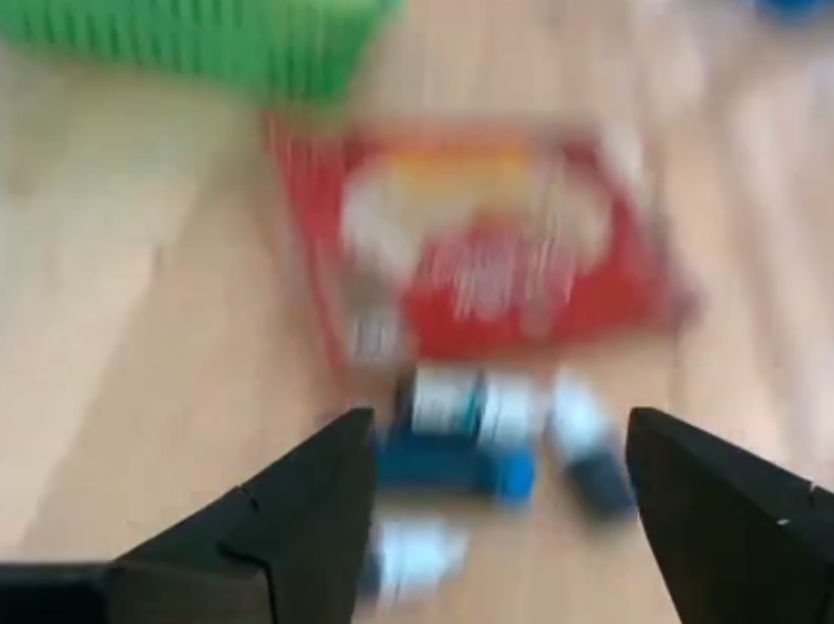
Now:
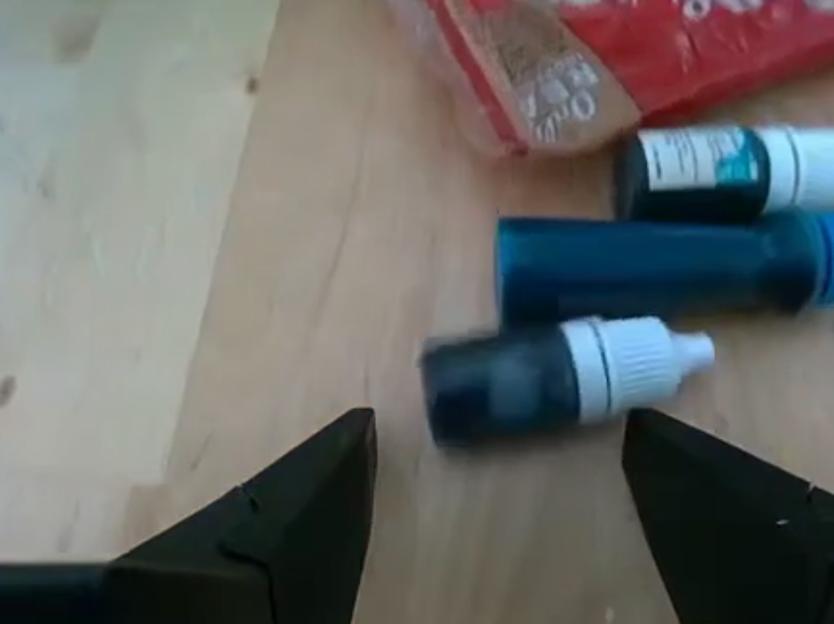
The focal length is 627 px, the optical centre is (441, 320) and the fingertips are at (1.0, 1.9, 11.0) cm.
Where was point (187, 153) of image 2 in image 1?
[93, 298]
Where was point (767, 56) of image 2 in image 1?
[496, 350]
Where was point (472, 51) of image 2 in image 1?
[325, 284]
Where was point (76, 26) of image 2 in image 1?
[22, 175]
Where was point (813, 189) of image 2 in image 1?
[505, 430]
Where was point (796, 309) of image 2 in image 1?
[490, 495]
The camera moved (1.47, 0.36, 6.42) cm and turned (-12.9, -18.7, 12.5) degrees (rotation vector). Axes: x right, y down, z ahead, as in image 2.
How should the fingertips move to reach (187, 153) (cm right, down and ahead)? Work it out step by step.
In image 1: (93, 298)
Lens distortion: small
Corrected for the turn = (93, 298) rotated by (12.9, 18.7, -12.5) degrees = (310, 213)
Disparity in x = 310 - 187 = 123 px
Pixels from centre = 310 - 441 = -131 px
Depth = (focal length * move right - pixels from centre * move ahead) / disparity = (627 * 1.47 - (-131) * 6.42) / 123 = (921.69 - (-841.02)) / 123 = 1762.71 / 123 = 14.3 cm
Right of the camera = (x - centre x) * depth / focal length = (187 - 441) * 14.3 / 627 = -5.8 cm
Down from the camera = (y - centre y) * depth / focal length = (153 - 320) * 14.3 / 627 = -3.8 cm
Offset = (right, down, depth) - fingertips = (-5.8, -3.8, 14.3) - (1.0, 1.9, 11.0) = (-6.8, -5.7, 3.3) cm
Between the fingers? no
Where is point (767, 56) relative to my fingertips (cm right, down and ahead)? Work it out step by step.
In image 1: (496, 350)
Lens distortion: small
Corrected for the turn = (496, 350) rotated by (12.9, 18.7, -12.5) degrees = (708, 165)
Disparity in y = 165 - 56 = 109 px
Pixels from centre = 165 - 320 = -155 px
Depth = (focal length * move down - pixels from centre * move ahead) / disparity = (627 * 0.36 - (-155) * 6.42) / 109 = (225.72 - (-995.1)) / 109 = 1220.82 / 109 = 11.2 cm
Right of the camera = (x - centre x) * depth / focal length = (767 - 441) * 11.2 / 627 = 5.8 cm
Down from the camera = (y - centre y) * depth / focal length = (56 - 320) * 11.2 / 627 = -4.7 cm
Offset = (right, down, depth) - fingertips = (5.8, -4.7, 11.2) - (1.0, 1.9, 11.0) = (4.8, -6.6, 0.2) cm
Between the fingers? no
